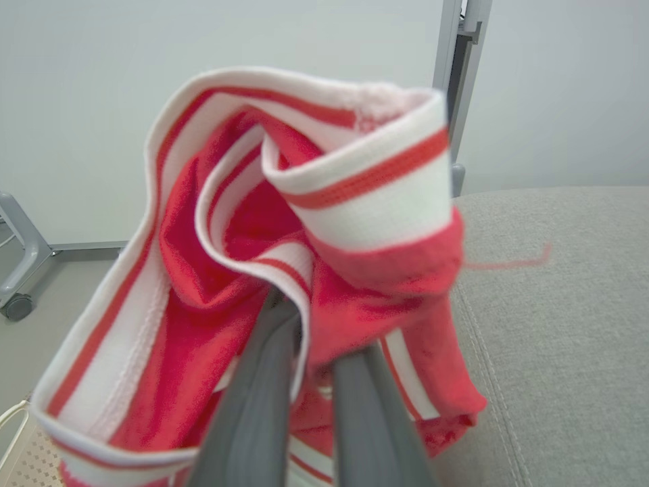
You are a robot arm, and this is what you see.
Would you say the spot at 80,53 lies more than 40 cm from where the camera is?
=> Yes.
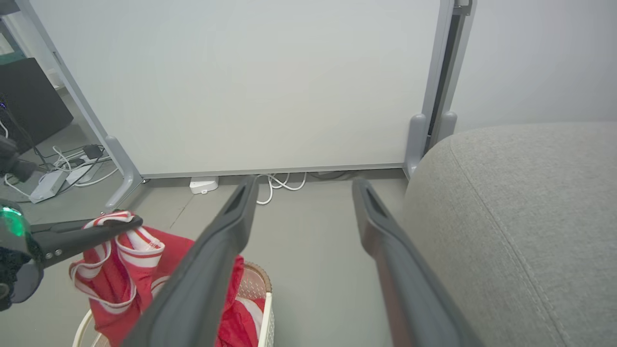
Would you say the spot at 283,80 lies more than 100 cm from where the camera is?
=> No.
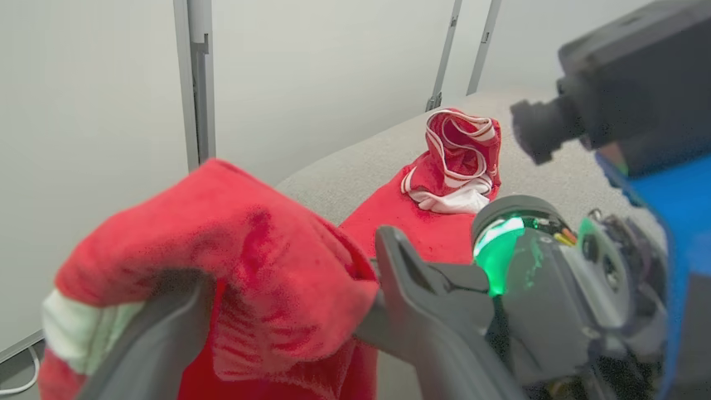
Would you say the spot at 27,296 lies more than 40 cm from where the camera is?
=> Yes.
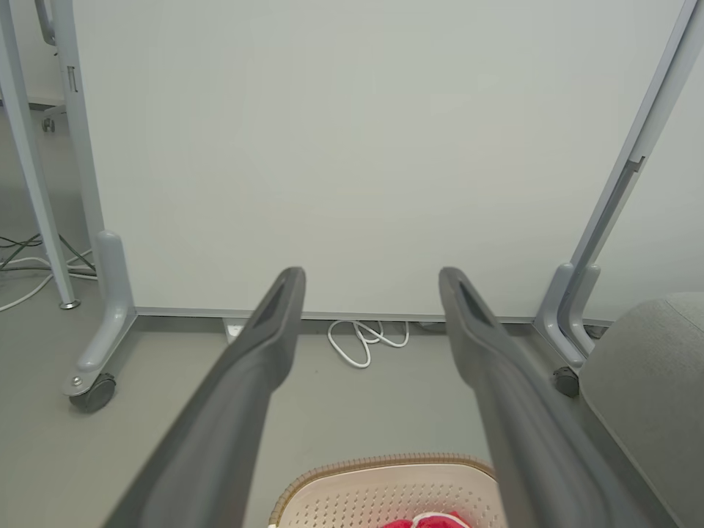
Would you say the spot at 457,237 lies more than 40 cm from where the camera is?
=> Yes.
